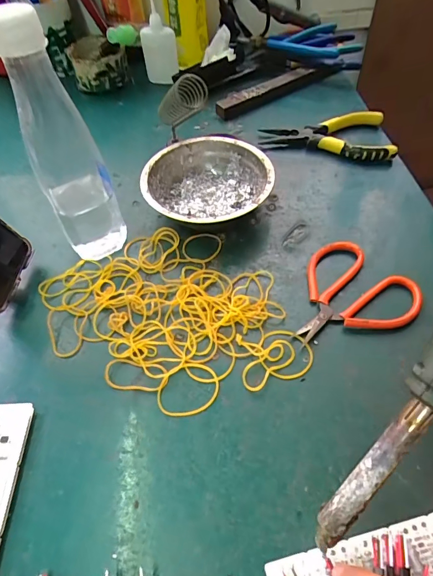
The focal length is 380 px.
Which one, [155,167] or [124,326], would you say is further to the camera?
[155,167]

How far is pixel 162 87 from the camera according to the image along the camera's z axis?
0.52 meters

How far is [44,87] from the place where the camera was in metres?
0.25

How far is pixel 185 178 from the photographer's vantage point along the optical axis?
1.325 feet

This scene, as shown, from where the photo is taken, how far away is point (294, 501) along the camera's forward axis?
0.770ft

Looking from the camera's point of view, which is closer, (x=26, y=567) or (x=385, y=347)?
(x=26, y=567)

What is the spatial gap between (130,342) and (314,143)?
0.30 metres

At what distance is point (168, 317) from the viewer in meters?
0.32

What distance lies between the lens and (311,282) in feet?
1.08

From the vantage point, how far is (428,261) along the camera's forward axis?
34.1 cm

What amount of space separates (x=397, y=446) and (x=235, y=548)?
11.4 cm

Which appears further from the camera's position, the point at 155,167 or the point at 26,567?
the point at 155,167

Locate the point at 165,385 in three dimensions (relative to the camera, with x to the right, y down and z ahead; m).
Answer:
(-0.038, 0.073, 0.282)

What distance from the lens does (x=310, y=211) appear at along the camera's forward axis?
0.38 m

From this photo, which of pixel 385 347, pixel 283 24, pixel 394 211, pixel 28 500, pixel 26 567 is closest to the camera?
pixel 26 567

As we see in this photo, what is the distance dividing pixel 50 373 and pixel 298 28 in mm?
498

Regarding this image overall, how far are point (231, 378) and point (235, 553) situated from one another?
0.356 ft

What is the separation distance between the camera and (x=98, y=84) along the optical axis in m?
0.51

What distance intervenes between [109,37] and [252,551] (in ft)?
1.83

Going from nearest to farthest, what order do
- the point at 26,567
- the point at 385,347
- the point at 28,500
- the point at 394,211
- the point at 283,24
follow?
the point at 26,567 < the point at 28,500 < the point at 385,347 < the point at 394,211 < the point at 283,24

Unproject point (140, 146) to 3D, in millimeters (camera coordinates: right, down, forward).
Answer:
(-91, -172, 454)

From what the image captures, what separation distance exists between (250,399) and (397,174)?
0.976 ft

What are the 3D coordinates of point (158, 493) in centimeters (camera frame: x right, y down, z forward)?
(-3.7, 13.2, 24.0)
